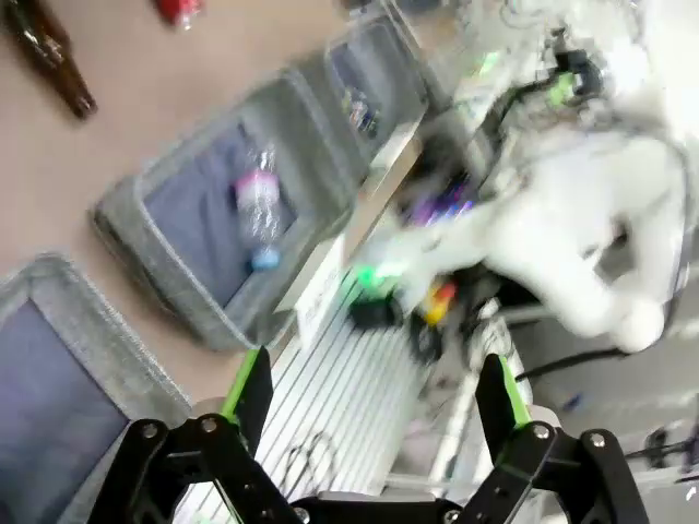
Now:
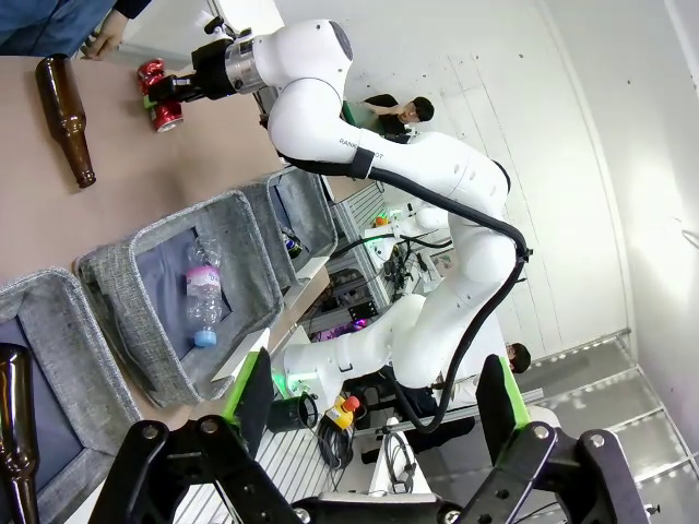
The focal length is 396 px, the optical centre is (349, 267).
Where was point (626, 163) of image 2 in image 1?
out of view
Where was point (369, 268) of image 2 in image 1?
[463, 133]
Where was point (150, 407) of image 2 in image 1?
[204, 355]
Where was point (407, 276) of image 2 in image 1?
[505, 138]
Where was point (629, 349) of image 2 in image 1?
out of view
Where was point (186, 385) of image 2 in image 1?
[233, 334]
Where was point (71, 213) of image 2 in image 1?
[78, 152]
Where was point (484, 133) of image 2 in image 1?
out of view
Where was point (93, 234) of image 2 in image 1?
[109, 167]
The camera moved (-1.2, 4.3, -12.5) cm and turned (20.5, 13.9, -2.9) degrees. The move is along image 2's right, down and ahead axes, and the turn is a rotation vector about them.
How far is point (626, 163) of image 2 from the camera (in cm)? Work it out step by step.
Match in image 1: out of view, so can't triangulate
Depth by eye ~ 230.6 cm
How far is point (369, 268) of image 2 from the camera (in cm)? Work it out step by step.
Match in image 1: (463, 133)
Lens distortion: too large to triangulate
Depth by eye ~ 209.5 cm
